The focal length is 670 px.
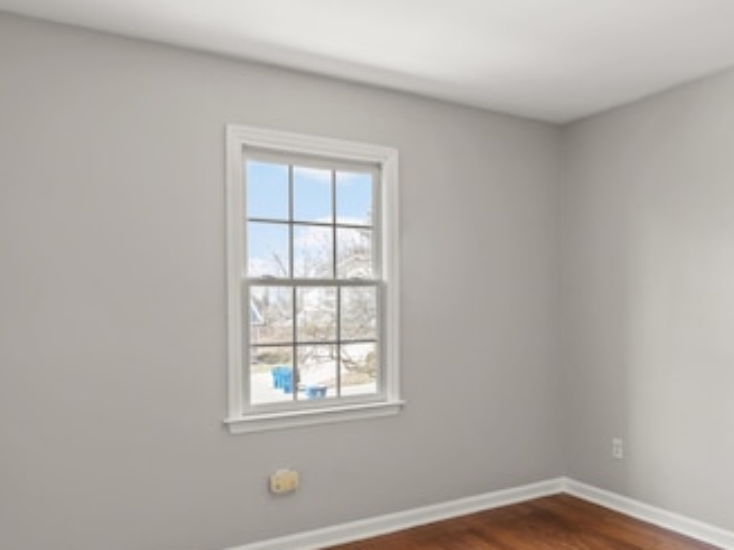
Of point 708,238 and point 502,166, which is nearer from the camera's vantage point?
point 708,238

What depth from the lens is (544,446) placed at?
436 centimetres

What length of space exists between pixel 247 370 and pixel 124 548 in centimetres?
96

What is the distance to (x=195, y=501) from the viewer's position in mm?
3358

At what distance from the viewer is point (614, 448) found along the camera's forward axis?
13.1ft

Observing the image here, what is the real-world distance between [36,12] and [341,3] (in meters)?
1.28

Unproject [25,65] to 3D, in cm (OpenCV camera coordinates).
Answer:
(-140, -87, 315)

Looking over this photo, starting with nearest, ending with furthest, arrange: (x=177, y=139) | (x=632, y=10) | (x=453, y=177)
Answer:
(x=632, y=10) → (x=177, y=139) → (x=453, y=177)

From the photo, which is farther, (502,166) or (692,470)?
(502,166)

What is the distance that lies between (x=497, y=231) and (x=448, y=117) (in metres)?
0.77

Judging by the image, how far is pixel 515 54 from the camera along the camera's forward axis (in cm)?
334

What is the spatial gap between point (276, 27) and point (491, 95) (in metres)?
1.40

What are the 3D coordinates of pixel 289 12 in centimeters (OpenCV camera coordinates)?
(-30, -111, 300)

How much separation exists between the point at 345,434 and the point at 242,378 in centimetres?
65

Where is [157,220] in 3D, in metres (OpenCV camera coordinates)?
(-0.95, -0.25, 3.36)

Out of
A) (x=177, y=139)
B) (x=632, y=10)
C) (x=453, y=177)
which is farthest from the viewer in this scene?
(x=453, y=177)

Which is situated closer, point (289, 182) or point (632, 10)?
point (632, 10)

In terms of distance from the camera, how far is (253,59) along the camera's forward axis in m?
3.56

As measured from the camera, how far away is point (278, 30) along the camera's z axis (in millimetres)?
3187

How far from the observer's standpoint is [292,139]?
3651 millimetres

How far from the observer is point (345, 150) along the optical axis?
3.79m

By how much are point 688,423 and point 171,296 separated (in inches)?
110

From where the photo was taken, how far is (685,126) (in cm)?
357
